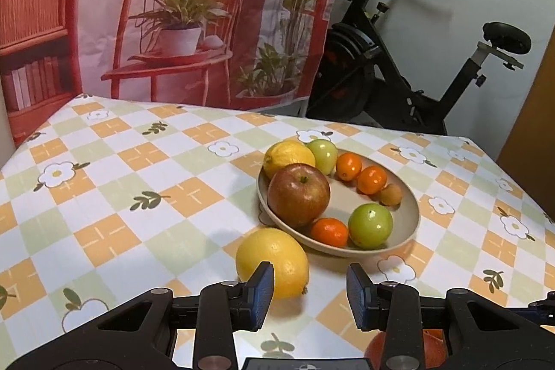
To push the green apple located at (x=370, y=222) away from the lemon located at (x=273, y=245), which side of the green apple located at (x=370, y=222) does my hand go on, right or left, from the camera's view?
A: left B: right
A
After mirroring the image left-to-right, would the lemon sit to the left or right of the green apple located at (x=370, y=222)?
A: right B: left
A
